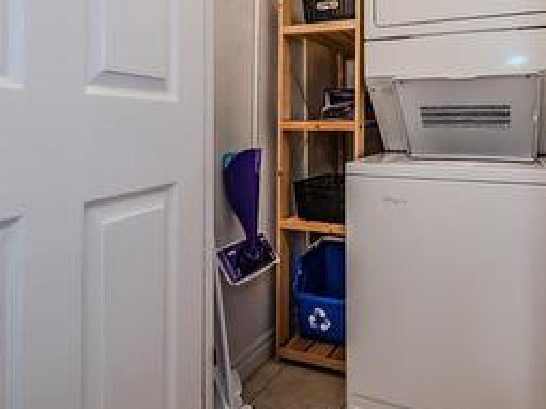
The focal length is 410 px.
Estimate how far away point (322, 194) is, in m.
1.73
